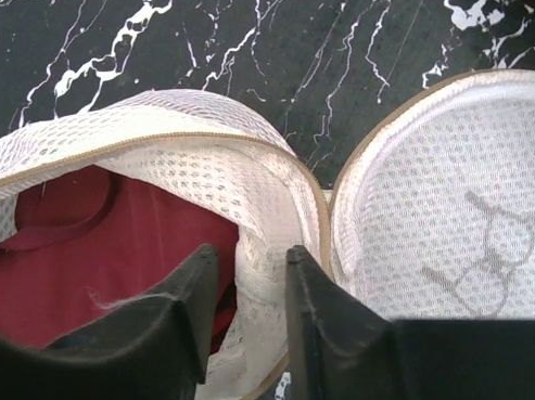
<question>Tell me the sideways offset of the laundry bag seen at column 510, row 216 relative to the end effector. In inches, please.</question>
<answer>It's 4.4 inches to the right.</answer>
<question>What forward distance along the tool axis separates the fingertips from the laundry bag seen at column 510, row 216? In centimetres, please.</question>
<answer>About 4.2 centimetres along the axis.</answer>
